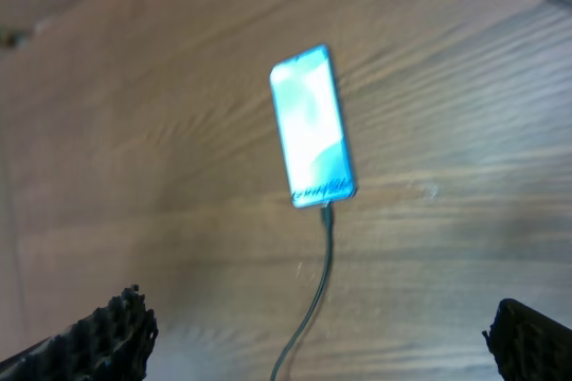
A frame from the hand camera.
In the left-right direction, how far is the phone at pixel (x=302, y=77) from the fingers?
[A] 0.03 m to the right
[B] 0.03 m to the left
[B] 0.03 m to the left
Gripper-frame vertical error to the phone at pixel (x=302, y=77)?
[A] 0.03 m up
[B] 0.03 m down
[A] 0.03 m up
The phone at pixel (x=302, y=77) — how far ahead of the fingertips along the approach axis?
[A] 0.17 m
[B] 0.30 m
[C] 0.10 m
[B] 0.30 m
